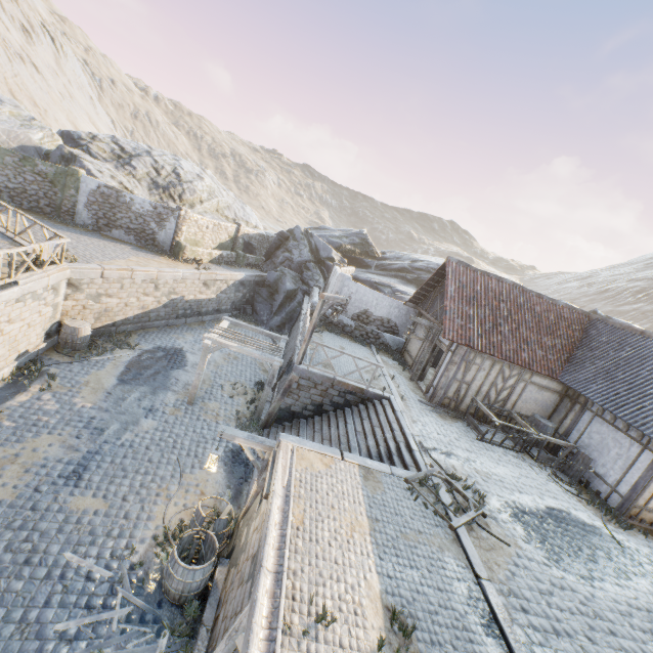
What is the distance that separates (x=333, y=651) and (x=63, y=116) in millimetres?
67390

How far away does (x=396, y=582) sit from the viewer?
18.8 ft

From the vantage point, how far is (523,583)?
6.71m

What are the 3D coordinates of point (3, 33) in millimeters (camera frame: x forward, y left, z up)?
(43131, 42551, 38664)

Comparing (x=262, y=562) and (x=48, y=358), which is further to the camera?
(x=48, y=358)

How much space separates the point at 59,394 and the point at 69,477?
3904 millimetres

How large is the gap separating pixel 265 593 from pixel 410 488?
4531mm

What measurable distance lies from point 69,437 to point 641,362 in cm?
1978

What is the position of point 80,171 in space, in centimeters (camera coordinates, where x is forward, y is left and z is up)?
(1920, 1443, 910)

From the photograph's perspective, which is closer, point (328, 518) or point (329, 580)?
point (329, 580)

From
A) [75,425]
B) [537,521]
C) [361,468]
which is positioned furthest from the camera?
[75,425]

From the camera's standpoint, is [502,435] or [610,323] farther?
[610,323]

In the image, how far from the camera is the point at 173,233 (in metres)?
21.3

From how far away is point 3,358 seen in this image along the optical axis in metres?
10.9

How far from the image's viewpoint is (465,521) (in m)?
7.55

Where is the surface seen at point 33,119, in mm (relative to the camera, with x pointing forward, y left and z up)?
(22616, 20257, 14331)

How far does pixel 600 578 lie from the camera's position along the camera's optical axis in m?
7.71

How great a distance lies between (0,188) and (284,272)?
17.4 m

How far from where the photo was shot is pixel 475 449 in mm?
11589

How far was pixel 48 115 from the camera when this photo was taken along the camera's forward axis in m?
42.7

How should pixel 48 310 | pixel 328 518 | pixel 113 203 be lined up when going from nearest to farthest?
pixel 328 518 → pixel 48 310 → pixel 113 203

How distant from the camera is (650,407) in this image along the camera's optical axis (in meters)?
10.6

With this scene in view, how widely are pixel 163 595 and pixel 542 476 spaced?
1207cm
